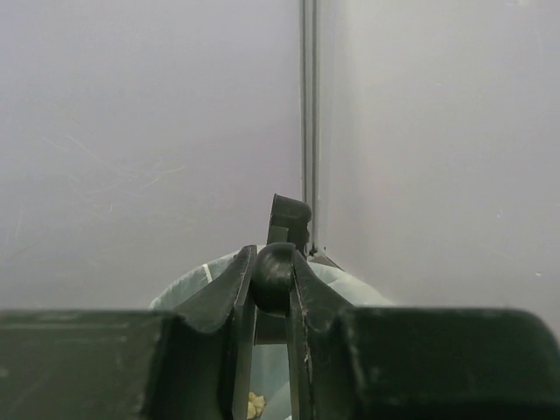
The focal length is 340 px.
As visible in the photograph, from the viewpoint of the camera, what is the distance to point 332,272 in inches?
16.05

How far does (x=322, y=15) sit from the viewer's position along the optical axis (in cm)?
63.4

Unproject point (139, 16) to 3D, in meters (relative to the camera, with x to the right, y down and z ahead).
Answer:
(-0.206, -0.300, 0.516)

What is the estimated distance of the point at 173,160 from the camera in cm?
64.8

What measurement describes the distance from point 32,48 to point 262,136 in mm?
406

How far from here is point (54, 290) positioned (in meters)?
0.631

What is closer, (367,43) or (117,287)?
(367,43)

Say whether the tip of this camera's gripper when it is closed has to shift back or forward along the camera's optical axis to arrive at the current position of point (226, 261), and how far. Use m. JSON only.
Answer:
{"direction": "forward", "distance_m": 0.302}

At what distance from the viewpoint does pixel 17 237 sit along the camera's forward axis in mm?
564

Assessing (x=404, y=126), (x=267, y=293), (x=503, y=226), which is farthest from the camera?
(x=404, y=126)

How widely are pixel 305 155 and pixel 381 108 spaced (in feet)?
0.787

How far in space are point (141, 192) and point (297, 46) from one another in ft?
1.365

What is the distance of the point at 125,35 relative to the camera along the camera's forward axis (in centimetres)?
51.9

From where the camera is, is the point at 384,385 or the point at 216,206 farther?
the point at 216,206

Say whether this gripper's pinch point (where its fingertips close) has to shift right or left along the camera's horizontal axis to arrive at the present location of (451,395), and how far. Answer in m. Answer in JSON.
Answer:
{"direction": "right", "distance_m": 0.018}

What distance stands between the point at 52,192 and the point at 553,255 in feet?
2.410

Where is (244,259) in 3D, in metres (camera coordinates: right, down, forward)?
(-0.011, 0.016, 0.125)

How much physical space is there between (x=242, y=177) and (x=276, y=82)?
205 millimetres

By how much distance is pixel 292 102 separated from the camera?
0.727 m

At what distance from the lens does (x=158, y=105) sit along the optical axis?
0.593 meters

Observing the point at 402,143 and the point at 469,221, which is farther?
the point at 402,143

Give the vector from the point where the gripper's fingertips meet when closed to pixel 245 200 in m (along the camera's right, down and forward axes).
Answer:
(-0.065, -0.048, 0.624)

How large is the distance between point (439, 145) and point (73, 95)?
1.835ft

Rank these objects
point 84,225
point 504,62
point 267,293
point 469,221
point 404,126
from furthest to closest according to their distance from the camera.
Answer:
1. point 84,225
2. point 404,126
3. point 469,221
4. point 504,62
5. point 267,293

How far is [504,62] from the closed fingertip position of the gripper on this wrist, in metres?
0.426

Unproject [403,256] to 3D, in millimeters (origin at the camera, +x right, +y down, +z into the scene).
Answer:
(243, 81, 649)

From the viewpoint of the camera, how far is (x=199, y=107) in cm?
63.1
